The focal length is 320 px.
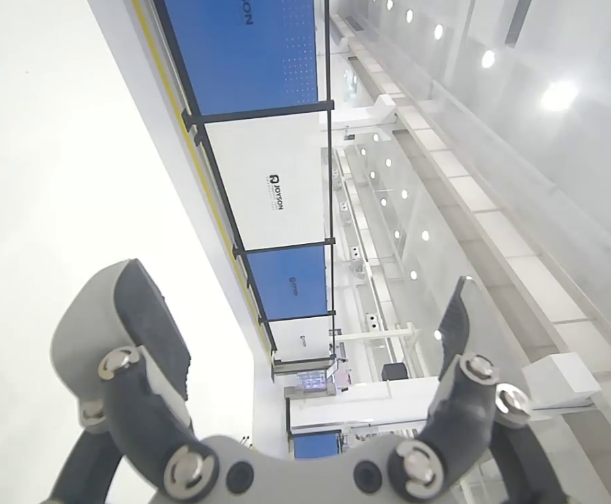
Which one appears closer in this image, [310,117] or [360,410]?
[310,117]

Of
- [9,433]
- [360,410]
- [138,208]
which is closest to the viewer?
[9,433]

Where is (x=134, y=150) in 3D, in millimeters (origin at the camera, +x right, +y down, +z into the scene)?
(-230, -136, 413)

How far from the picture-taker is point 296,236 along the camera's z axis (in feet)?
9.60

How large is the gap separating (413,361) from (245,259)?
12.061 feet

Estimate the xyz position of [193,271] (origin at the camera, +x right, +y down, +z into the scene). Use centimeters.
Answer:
(-21.1, 3.7, 57.6)

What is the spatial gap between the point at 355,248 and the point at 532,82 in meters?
3.79

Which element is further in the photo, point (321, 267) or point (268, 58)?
point (321, 267)

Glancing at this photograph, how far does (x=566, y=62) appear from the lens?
3244 millimetres

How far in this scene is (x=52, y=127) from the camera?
270mm

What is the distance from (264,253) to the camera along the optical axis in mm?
3072

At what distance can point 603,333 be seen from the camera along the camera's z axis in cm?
287.2

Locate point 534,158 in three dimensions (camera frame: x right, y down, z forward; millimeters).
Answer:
(2782, -1145, 3805)

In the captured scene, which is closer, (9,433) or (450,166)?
(9,433)

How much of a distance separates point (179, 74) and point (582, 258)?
13.707ft

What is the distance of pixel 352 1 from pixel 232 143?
25.968 ft

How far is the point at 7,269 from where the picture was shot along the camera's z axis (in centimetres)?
21.2

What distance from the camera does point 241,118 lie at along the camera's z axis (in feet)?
7.33

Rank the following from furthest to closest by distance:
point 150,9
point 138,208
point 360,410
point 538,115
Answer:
point 360,410 > point 538,115 > point 150,9 > point 138,208

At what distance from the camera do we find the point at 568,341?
282.1 centimetres

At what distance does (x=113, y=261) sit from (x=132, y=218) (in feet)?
0.24

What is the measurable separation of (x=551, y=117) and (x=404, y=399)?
4.00 meters

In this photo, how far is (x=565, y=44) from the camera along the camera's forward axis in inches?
127.20
